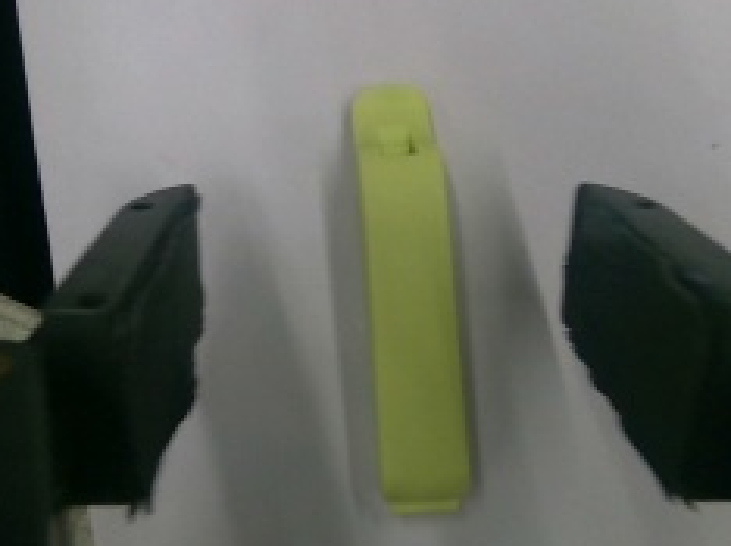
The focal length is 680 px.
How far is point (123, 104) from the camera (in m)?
0.117
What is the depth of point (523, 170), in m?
0.116
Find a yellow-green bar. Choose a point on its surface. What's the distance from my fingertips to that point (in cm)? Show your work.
Where the fingertips would meet: pixel (377, 229), depth ≈ 11.2 cm
Yellow-green bar: pixel (401, 166), depth ≈ 10.8 cm
Ahead = object depth − fingertip depth = 10.8 − 11.2 = -0.4 cm
Right of the fingertips ≈ 0.3 cm
Down from the fingertips ≈ -1.0 cm
Total distance = √(ahead² + right² + down²) = √((-0.4)² + 0.3² + (-1.0)²) = 1.1 cm
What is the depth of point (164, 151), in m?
0.116
